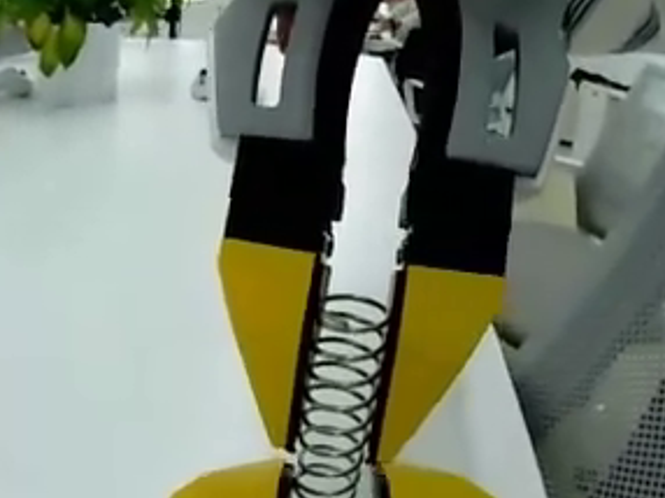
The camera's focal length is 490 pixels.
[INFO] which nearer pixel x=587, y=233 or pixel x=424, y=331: pixel x=424, y=331
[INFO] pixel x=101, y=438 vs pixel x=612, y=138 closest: pixel x=101, y=438
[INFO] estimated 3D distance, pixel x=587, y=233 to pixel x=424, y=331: 129 centimetres
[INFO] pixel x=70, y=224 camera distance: 33 centimetres
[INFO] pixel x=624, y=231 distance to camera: 21 centimetres
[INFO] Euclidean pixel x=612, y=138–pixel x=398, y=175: 90 centimetres
